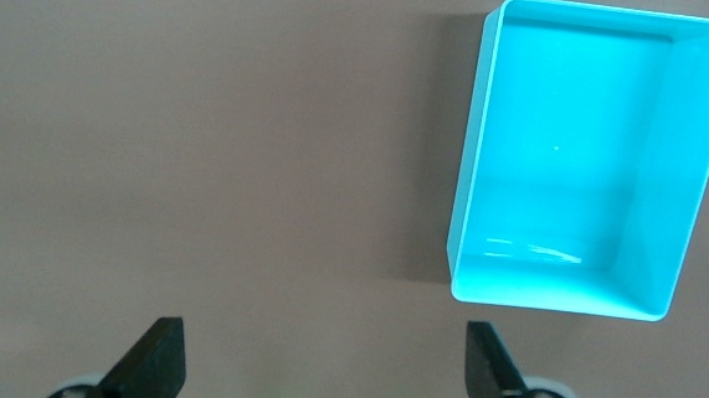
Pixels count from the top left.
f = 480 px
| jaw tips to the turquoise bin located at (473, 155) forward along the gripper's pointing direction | 34.6 cm |
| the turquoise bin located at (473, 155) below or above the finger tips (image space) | above |
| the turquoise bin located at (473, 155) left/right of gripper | right |
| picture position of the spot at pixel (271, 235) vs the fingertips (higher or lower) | higher |
